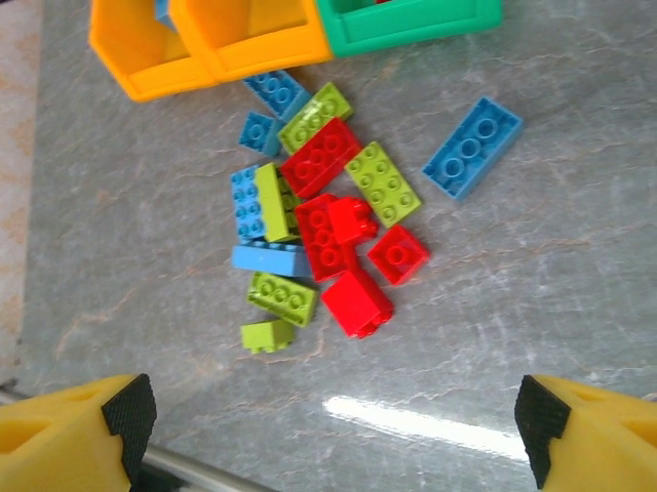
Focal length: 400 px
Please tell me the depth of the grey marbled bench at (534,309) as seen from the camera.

The camera is 261 mm from the grey marbled bench at (534,309).

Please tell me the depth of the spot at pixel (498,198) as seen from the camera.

The camera is 275 mm from the spot at pixel (498,198).

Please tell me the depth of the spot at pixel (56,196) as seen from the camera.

The camera is 537 mm from the spot at pixel (56,196).

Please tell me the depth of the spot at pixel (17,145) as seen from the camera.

The camera is 626 mm from the spot at pixel (17,145).

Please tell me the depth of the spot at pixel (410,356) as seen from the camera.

The camera is 298 mm from the spot at pixel (410,356).

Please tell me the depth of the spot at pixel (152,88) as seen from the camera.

The camera is 401 mm from the spot at pixel (152,88).

